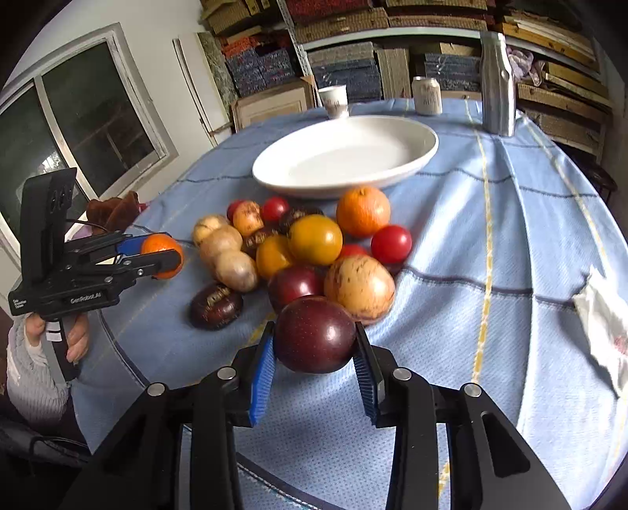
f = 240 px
So how far away from us is point (x=224, y=100) in this picture?
a) 78 inches b) 25 inches c) 37 inches d) 53 inches
=> d
How much distance separates the camera from point (x=125, y=358)?
a) 1 inch b) 6 inches c) 4 inches d) 2 inches
=> b
For the dark plum at pixel (x=316, y=334) and point (x=219, y=75), which is farther from the camera?
a) the dark plum at pixel (x=316, y=334) b) point (x=219, y=75)
=> b
how far apart point (x=261, y=411) and point (x=219, y=75)
a) 77 inches b) 124 inches
=> a
From this vantage point, how far off is point (x=261, y=411)?
a) 3 inches b) 4 inches c) 7 inches
=> a
When you look at this picture and think about how far things are from the camera, which would you say is nearer, point (x=302, y=421) or point (x=322, y=71)?
a) point (x=302, y=421) b) point (x=322, y=71)
=> a
Find the distance between the dark plum at pixel (x=316, y=334) and point (x=221, y=148).
a) 19 inches b) 27 inches
=> b
